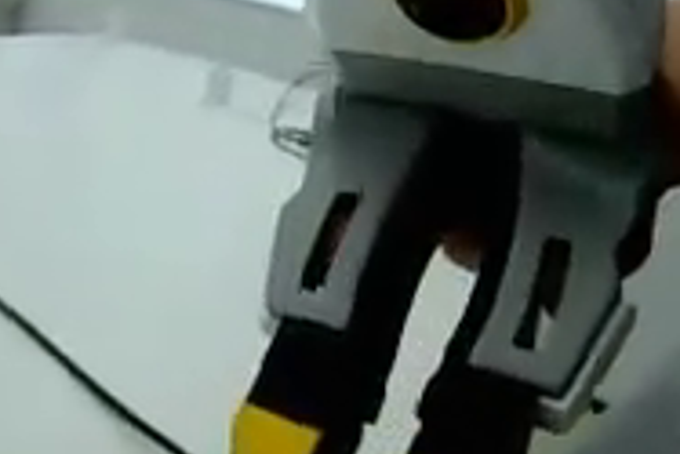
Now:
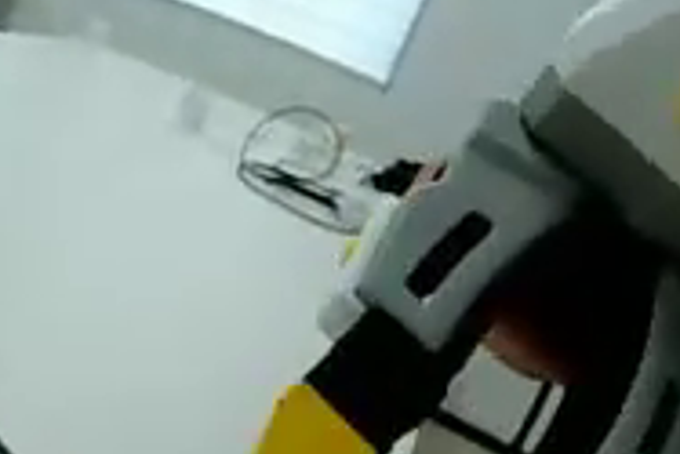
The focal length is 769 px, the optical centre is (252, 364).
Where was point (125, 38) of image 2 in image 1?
[143, 29]
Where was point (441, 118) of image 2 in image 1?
hidden
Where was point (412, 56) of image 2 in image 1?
hidden
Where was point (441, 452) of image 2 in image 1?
hidden
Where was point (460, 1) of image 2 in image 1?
out of view
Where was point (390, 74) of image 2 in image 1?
hidden
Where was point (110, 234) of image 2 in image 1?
[157, 201]
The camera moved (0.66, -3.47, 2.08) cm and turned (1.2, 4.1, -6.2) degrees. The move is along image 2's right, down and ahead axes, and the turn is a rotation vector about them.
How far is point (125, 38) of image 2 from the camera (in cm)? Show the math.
Match in image 1: (143, 29)
Lens distortion: too large to triangulate
Depth ≈ 257.6 cm
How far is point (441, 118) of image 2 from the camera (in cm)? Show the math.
Match in image 1: hidden, so can't triangulate
Depth ≈ 231.4 cm
